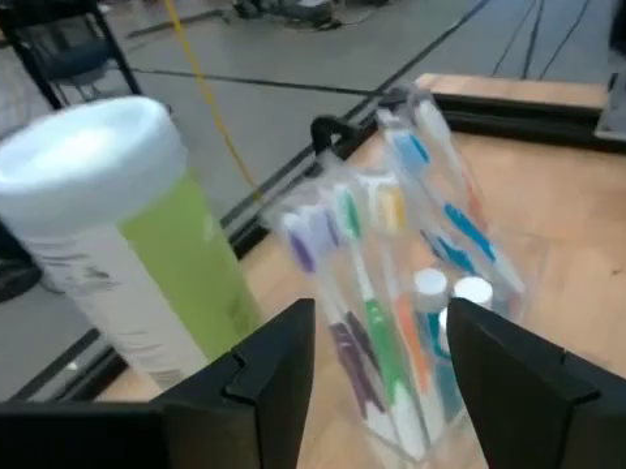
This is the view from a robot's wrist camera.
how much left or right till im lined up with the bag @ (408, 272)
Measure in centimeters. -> right 2.8
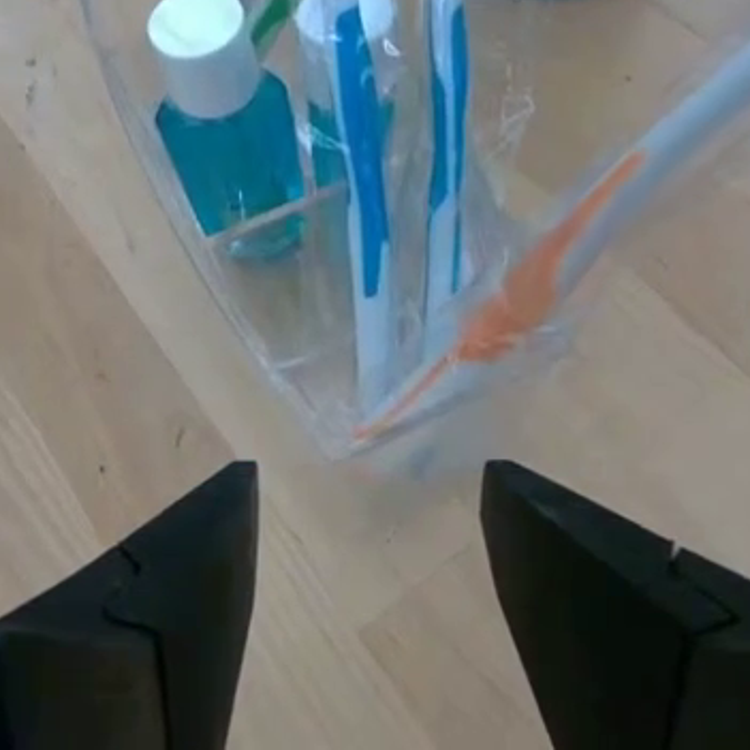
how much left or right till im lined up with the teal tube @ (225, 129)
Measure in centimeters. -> left 3.0
